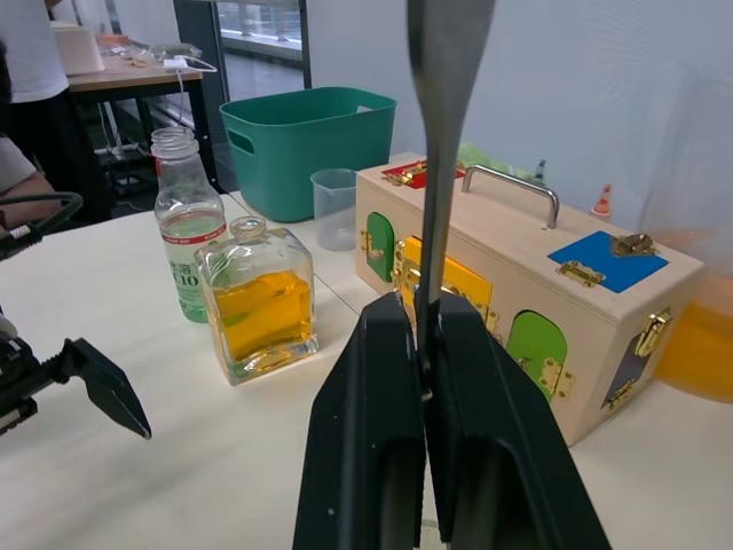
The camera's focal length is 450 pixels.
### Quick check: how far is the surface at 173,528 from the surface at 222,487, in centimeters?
~3.8 cm

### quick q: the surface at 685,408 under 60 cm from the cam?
Yes

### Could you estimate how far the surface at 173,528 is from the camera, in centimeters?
Depth: 29.0 cm.

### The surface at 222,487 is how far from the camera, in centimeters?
The surface at 222,487 sits about 31.5 cm away.

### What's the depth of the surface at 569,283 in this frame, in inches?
Maybe 12.3 in.

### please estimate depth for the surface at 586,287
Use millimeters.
308 mm.

